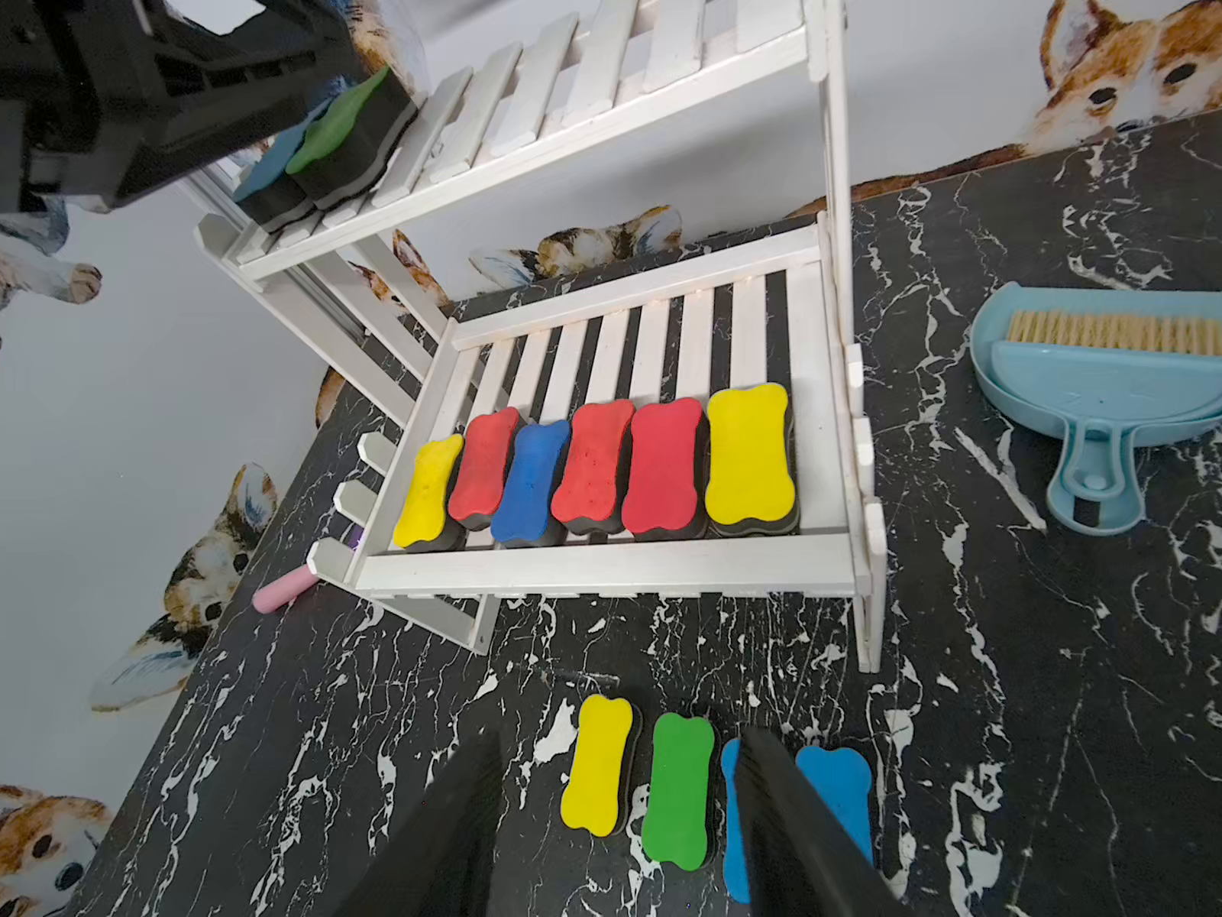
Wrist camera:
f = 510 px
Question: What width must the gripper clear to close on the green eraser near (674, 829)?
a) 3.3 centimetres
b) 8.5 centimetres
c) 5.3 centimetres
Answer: a) 3.3 centimetres

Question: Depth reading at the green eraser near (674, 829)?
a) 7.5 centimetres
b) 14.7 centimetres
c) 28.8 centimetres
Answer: c) 28.8 centimetres

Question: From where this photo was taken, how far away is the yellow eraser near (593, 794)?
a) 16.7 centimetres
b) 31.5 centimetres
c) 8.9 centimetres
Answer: b) 31.5 centimetres

